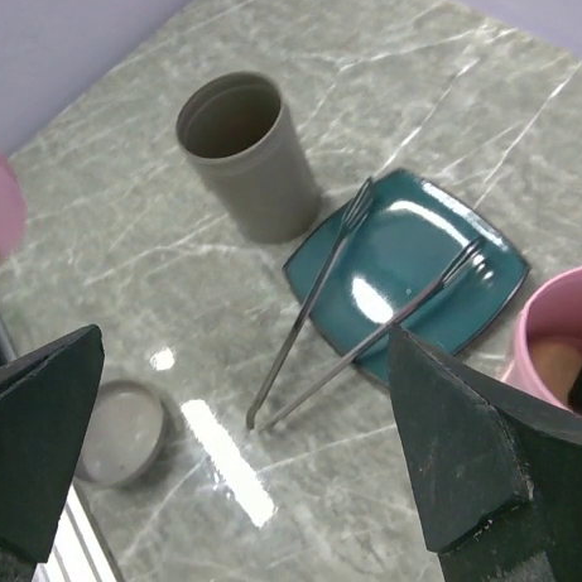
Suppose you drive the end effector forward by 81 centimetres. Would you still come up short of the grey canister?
No

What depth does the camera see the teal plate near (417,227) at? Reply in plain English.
49.3 centimetres from the camera.

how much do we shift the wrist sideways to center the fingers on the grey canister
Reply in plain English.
From here, 2.1 centimetres to the left.

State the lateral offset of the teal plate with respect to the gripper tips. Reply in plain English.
My estimate is 16.0 centimetres to the right.

